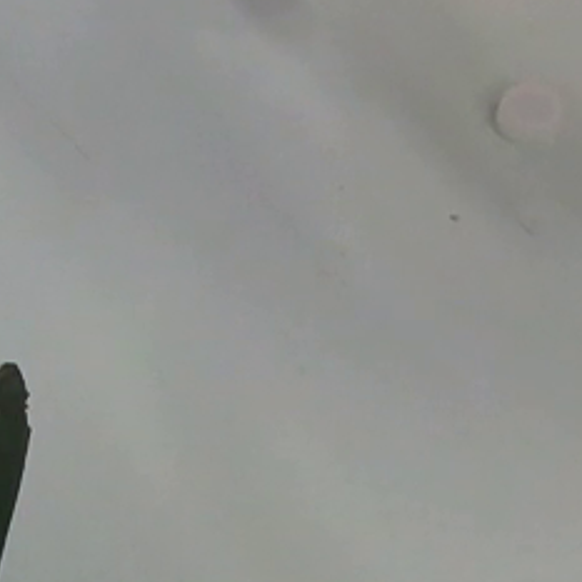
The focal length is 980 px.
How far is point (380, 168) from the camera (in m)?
0.49
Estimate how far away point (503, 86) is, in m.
0.52
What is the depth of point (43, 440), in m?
0.42
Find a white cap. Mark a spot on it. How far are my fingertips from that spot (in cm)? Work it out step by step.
Where the fingertips would meet: at (311, 383), depth ≈ 14.9 cm
White cap: at (528, 116), depth ≈ 50.0 cm
Forward = object depth - fingertip depth = 50.0 - 14.9 = 35.1 cm
Right of the fingertips ≈ 10.7 cm
Down from the fingertips ≈ -9.5 cm
Straight-line distance = √(forward² + right² + down²) = √(35.1² + 10.7² + (-9.5)²) = 37.9 cm
